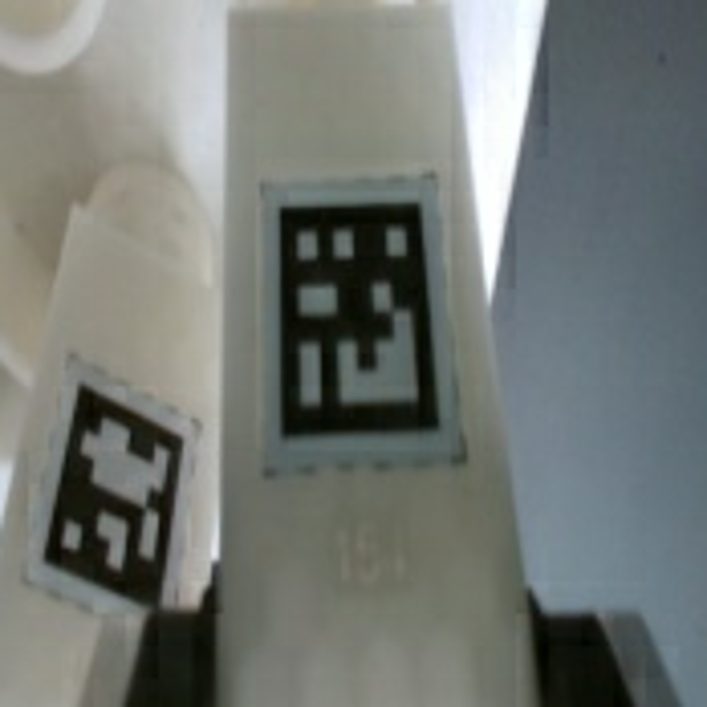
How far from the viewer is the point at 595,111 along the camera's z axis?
164 mm

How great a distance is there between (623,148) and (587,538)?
89mm

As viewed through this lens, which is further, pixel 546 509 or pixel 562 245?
pixel 546 509

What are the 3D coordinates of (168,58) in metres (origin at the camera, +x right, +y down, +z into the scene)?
(-0.041, -0.037, 0.141)

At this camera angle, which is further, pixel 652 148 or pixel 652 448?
pixel 652 448

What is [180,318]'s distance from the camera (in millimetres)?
127

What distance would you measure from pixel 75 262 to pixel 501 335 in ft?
0.389

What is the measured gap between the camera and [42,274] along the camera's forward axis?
0.506ft

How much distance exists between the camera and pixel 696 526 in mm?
230

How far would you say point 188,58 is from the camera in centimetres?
14.1

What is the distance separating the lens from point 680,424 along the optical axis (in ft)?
0.687

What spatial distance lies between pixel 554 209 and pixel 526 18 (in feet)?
0.197

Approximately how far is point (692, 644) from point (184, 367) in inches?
8.66

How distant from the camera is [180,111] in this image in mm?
146

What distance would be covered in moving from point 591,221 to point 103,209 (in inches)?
4.97

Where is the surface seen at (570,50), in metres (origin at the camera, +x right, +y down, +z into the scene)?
(0.053, -0.041, 0.157)

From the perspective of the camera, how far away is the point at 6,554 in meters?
0.104

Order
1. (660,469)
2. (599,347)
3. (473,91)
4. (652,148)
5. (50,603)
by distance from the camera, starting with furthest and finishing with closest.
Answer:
(660,469) > (599,347) > (652,148) > (473,91) > (50,603)

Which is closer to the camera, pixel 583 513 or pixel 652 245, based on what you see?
pixel 652 245

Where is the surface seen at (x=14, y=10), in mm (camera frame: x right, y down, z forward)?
(-63, -36, 116)

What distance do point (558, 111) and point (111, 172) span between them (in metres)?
0.110

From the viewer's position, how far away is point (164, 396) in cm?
12.1

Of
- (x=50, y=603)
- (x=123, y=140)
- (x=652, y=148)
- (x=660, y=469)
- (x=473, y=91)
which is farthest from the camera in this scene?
(x=660, y=469)
